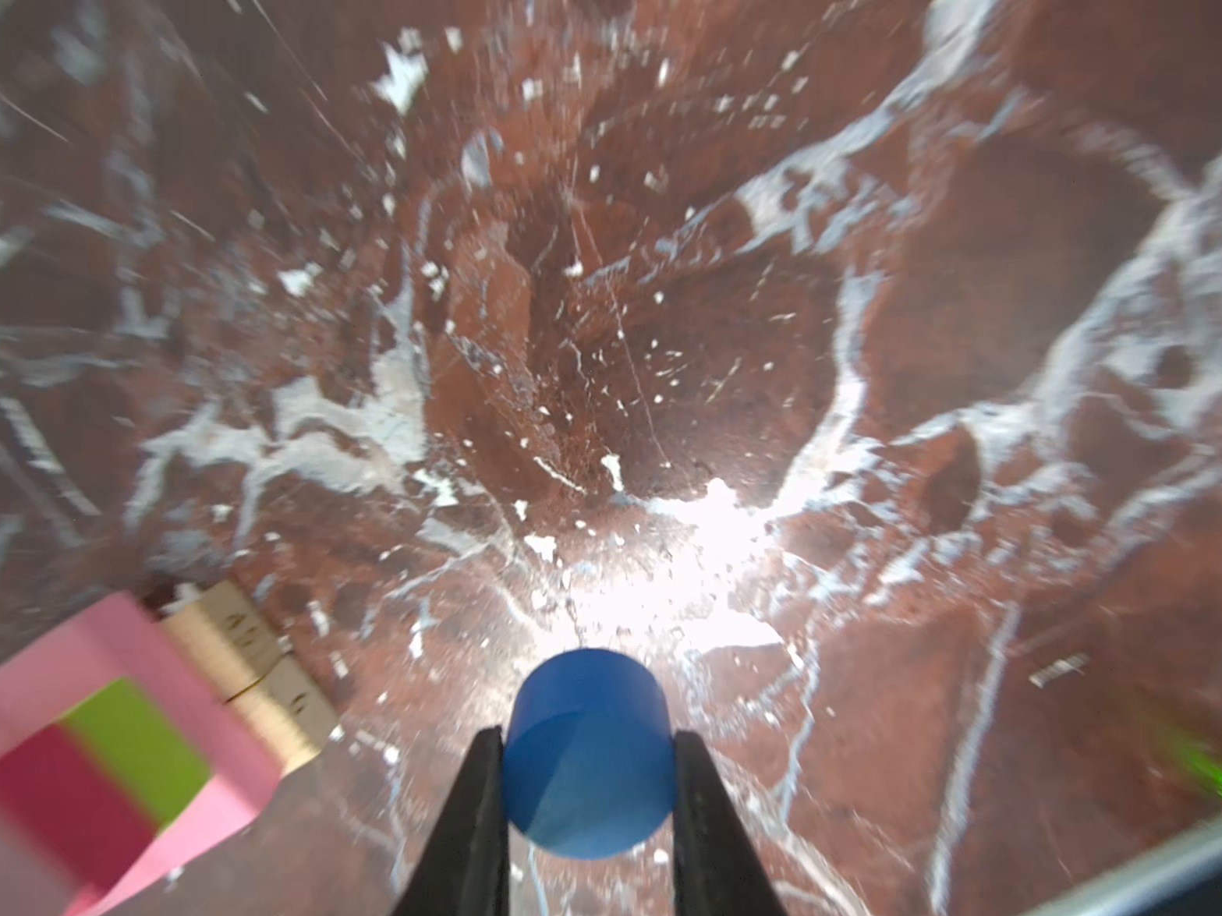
Is less or more of the lime-green bar at (118,723) found on the photo's left half than on its right half? More
If this photo were flipped left-to-right, on which side would the lime-green bar at (118,723) appear, left or right? Right
To have a horizontal scan of the image reach the blue disc before the pink bar at (107,645), should it begin at the left or right edge? Right
To crop the pink bar at (107,645) out of this picture while leaving the blue disc in, which edge, right or left, should the crop come from? Left
